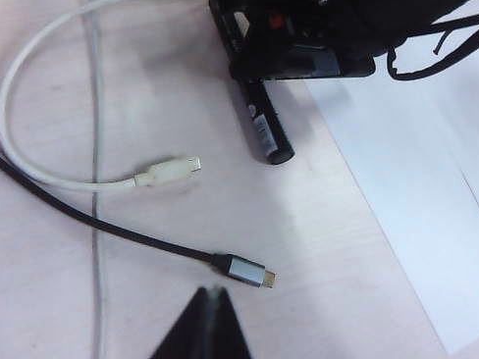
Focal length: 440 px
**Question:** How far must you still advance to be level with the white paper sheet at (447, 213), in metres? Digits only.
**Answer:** 0.178

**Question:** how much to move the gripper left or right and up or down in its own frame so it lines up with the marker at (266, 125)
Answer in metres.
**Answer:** right: 0.013 / down: 0.059

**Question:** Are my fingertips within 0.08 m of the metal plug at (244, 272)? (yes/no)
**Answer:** no

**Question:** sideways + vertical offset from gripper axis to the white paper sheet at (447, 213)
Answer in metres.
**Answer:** right: 0.139 / down: 0.125

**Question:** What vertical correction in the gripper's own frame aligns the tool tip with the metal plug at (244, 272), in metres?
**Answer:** down: 0.110

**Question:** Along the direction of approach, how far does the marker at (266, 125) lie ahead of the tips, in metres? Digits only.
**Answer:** 0.185

